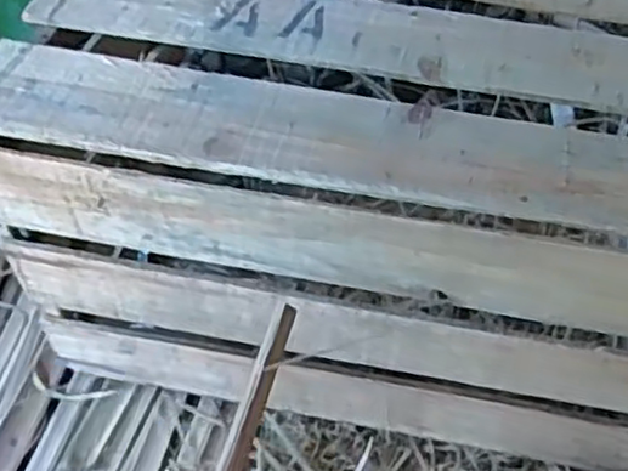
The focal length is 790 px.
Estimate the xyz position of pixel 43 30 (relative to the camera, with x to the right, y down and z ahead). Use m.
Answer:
(-0.225, -0.173, 0.671)

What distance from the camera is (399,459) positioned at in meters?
0.83

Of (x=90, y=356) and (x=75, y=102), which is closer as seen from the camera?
(x=75, y=102)

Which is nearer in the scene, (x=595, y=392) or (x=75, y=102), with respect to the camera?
(x=75, y=102)

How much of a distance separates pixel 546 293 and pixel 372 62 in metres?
0.22

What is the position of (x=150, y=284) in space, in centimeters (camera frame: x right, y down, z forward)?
(-13.7, 3.9, 70.1)

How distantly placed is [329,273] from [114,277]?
205mm

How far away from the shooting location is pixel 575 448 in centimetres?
73.5

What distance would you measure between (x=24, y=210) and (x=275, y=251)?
204mm

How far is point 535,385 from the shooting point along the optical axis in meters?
0.69

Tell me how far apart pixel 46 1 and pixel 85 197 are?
187 millimetres

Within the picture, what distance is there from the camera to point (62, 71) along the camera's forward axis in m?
0.63

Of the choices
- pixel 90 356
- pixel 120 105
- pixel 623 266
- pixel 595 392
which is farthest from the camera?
pixel 90 356

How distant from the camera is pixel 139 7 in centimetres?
67.3

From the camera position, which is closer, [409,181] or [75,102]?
[409,181]

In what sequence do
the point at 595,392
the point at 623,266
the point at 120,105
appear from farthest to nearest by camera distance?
the point at 595,392, the point at 120,105, the point at 623,266

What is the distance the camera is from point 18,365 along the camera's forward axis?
35.22 inches

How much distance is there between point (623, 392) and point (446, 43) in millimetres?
324

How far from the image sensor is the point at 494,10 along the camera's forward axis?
2.225 feet

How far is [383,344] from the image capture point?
0.68 m

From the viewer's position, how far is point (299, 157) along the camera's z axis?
0.57 metres

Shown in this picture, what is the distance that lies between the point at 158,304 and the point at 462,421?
291mm

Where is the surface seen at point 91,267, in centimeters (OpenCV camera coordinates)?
(-18.8, 2.4, 70.6)
